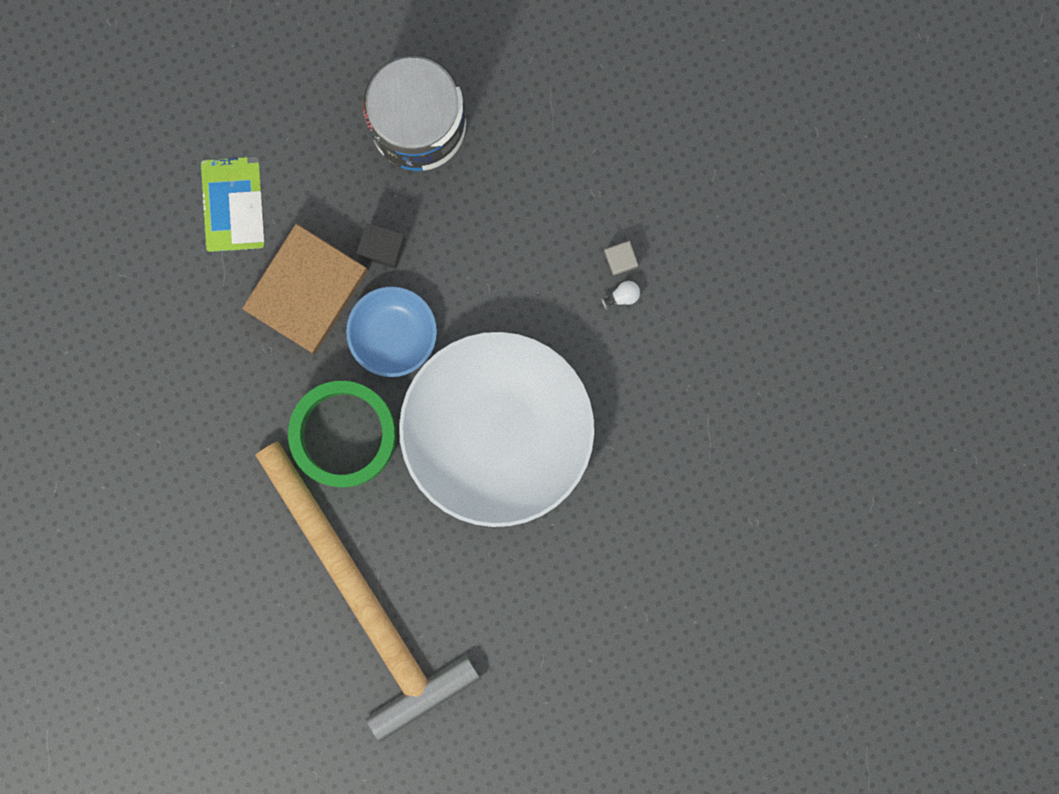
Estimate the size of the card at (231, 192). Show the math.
Actual size ≈ 8.5 cm
Opposite edges: (229, 159), (235, 249)
Size in pixels = √((235 − 229)² + (249 − 159)²) = 90 px
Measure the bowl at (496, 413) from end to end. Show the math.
Actual size ≈ 17.8 cm
Opposite edges: (496, 333), (496, 526)
Size in pixels = 526 − 333 = 193 px
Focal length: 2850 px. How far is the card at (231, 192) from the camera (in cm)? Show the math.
Depth = focal length × actual size ÷ size in pixels = 2850 × 8.5 ÷ 90 = 269.2 cm
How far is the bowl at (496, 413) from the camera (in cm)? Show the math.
Depth = focal length × actual size ÷ size in pixels = 2850 × 17.8 ÷ 193 = 262.8 cm
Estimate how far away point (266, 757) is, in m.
2.66
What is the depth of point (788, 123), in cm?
268.4
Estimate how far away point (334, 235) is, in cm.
268.1
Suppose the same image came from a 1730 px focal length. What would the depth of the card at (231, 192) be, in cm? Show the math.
Depth = focal length × actual size ÷ size in pixels = 1730 × 8.5 ÷ 90 = 163.4 cm
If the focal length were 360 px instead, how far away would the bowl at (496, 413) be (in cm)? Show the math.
Depth = focal length × actual size ÷ size in pixels = 360 × 17.8 ÷ 193 = 33.2 cm
